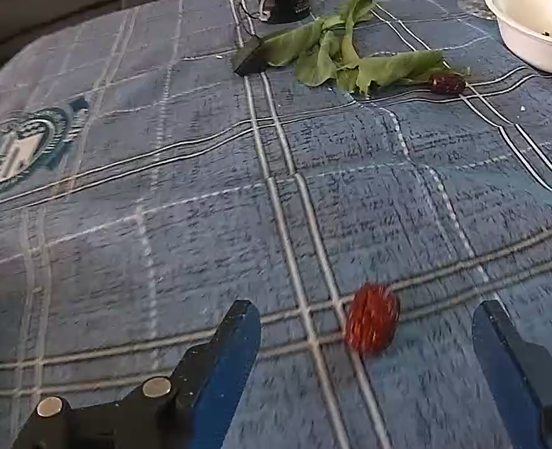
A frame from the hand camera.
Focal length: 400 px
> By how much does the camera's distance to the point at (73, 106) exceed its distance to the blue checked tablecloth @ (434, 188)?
It's 5.5 inches farther away.
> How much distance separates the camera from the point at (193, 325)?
I'd say 6.9 inches.
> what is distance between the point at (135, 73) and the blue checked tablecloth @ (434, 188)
Best guess: 12.2 inches.
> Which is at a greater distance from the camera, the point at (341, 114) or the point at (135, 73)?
That's the point at (135, 73).
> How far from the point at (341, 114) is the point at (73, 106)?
10.3 inches or so.
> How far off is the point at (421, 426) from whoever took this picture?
The depth is 5.1 inches.
